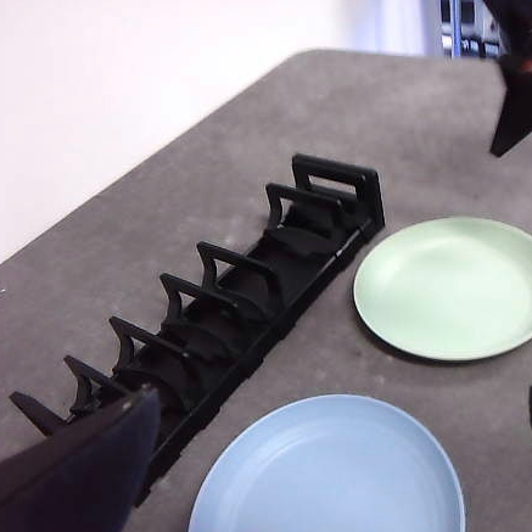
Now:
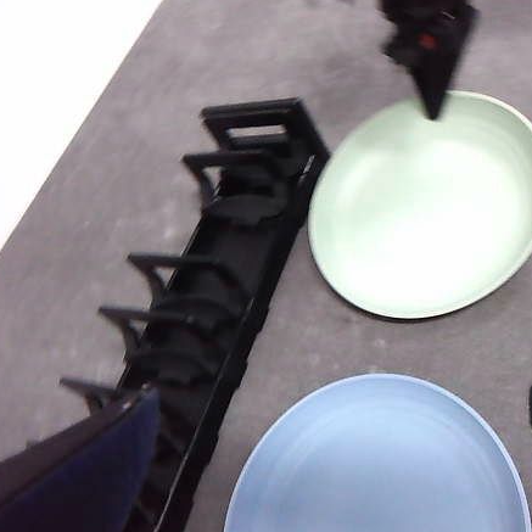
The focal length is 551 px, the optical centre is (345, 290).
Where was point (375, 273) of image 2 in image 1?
[394, 324]
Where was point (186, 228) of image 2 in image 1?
[246, 240]
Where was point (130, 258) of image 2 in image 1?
[199, 245]
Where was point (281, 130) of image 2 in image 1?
[352, 191]
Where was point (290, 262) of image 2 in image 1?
[325, 294]
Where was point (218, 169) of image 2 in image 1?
[290, 203]
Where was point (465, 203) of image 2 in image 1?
[484, 294]
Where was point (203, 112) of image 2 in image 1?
[294, 156]
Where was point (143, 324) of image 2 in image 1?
[189, 298]
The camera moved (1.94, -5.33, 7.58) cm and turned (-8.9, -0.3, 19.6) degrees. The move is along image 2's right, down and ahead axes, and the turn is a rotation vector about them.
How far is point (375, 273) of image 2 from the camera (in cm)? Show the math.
Same point in image 1: (394, 324)
Lens distortion: small
Without the rotation = (394, 324) rotated by (8.9, 0.3, -19.6) degrees = (391, 221)
Disparity in y = 221 − 273 = -52 px
Pixels from centre = 221 − 290 = -69 px
Depth = (focal length × move down − pixels from centre × move ahead) / disparity = (551 × (-5.33) − (-69) × 7.58) / (-52) = (-2936.83 − (-523.02)) / (-52) = -2413.81 / (-52) = 46.4 cm
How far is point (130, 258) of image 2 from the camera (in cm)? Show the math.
Same point in image 1: (199, 245)
Lens distortion: small
Without the rotation = (199, 245) rotated by (8.9, 0.3, -19.6) degrees = (178, 212)
Disparity in x = 178 − 130 = 48 px
Pixels from centre = 178 − 345 = -167 px
Depth = (focal length × move right − pixels from centre × move ahead) / disparity = (551 × 1.94 − (-167) × 7.58) / 48 = (1068.94 − (-1265.86)) / 48 = 2334.8 / 48 = 48.6 cm
